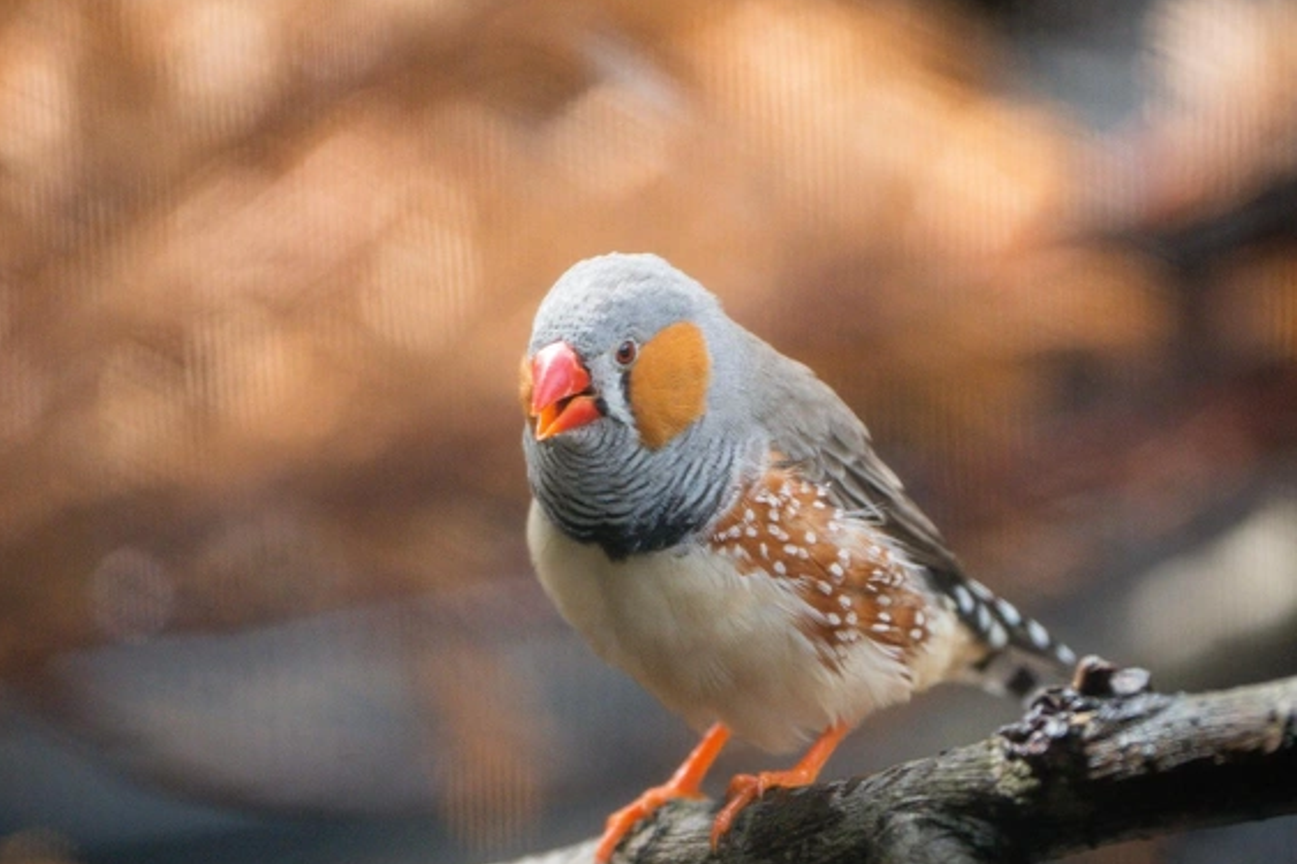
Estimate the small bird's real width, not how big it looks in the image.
1.6 inches
